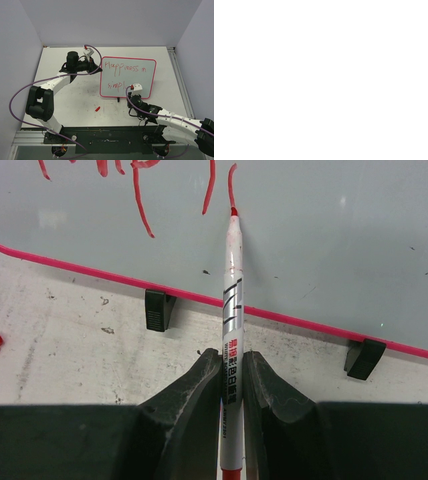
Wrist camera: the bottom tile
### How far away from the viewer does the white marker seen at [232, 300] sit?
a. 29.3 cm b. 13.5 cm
b.

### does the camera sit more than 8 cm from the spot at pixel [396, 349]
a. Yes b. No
a.

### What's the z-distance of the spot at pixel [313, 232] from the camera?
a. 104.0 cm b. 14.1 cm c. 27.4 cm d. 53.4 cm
b.

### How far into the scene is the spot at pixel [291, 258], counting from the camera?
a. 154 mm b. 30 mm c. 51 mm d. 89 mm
a.

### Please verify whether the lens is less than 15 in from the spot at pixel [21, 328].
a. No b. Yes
b.

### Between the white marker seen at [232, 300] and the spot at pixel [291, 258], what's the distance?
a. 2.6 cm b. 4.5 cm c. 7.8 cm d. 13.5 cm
b.

